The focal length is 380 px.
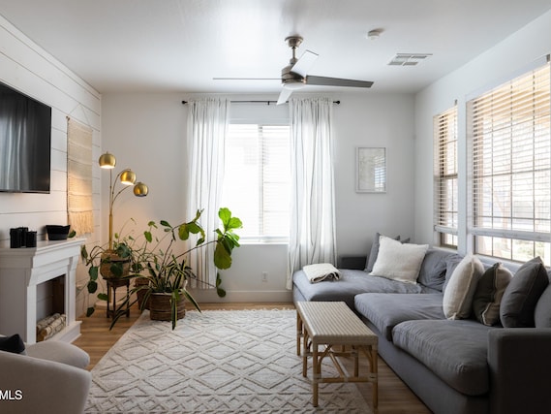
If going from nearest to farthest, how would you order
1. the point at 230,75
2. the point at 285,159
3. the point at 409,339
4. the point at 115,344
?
the point at 409,339
the point at 115,344
the point at 230,75
the point at 285,159

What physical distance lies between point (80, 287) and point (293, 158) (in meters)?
2.98

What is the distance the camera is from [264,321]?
4.14 metres

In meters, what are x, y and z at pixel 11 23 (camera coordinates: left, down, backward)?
(2.12, -1.47, -2.96)

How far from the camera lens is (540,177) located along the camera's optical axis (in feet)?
9.79

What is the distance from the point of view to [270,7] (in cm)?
276

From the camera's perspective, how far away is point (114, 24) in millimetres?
3009

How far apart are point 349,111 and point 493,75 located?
1878 mm

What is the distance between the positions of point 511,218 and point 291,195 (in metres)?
2.44

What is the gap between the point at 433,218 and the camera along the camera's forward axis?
15.3ft

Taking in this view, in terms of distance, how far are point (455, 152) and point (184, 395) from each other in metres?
3.63

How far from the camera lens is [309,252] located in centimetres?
494

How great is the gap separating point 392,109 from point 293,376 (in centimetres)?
378

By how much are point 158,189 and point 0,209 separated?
222cm

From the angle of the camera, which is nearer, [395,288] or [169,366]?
[169,366]

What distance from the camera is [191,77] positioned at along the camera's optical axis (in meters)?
4.32

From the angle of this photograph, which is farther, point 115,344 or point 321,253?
point 321,253

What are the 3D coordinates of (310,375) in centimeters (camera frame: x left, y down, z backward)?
(-26, 126, -283)

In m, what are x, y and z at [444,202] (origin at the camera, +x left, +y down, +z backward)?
(-1.98, -0.06, -4.50)

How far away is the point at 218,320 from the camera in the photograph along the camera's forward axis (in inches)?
164

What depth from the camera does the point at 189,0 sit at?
2.68m

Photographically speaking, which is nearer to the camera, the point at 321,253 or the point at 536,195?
the point at 536,195

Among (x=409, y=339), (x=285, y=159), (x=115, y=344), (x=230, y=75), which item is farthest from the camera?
(x=285, y=159)
